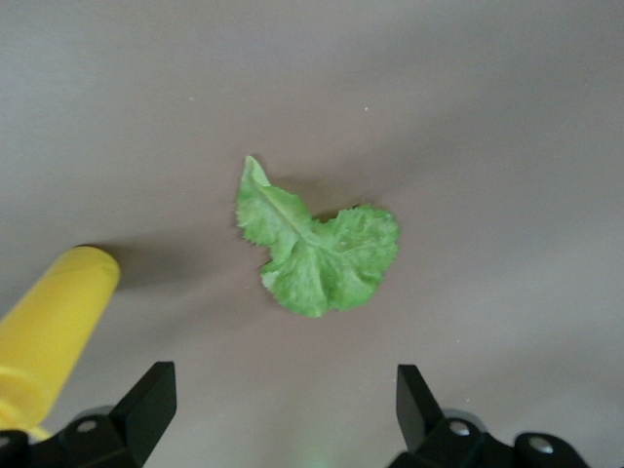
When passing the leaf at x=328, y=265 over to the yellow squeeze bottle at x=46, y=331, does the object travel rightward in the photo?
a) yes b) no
b

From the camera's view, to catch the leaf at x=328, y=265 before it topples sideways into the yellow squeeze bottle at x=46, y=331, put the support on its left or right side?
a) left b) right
a

